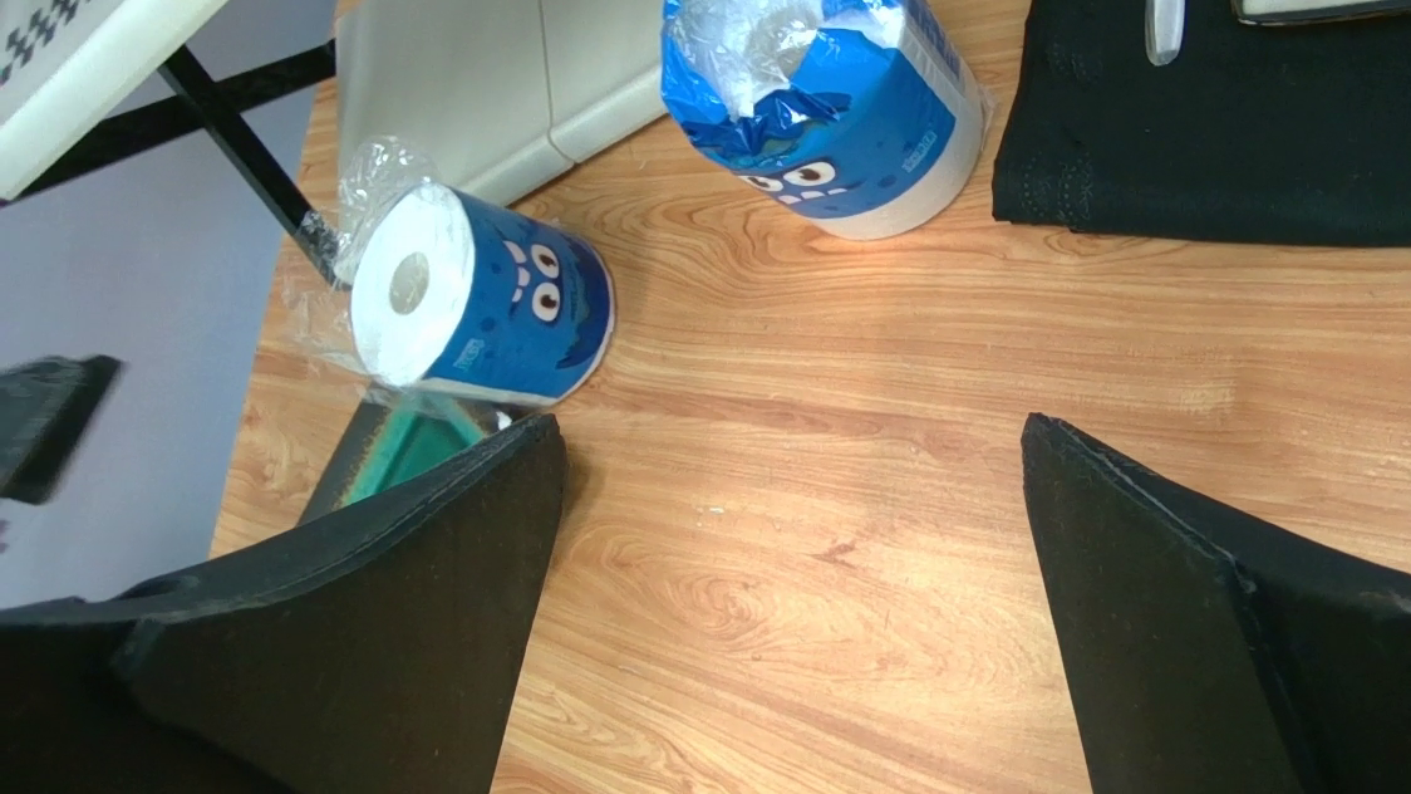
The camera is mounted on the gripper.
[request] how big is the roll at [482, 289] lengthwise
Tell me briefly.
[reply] End to end, the roll at [482, 289] spans about 14.6cm.
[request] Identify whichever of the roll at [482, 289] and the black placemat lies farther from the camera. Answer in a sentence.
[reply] Of the roll at [482, 289] and the black placemat, the more remote from the camera is the roll.
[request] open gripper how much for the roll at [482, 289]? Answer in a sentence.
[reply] To fit around the roll at [482, 289], the fingers should spread 10.4cm.
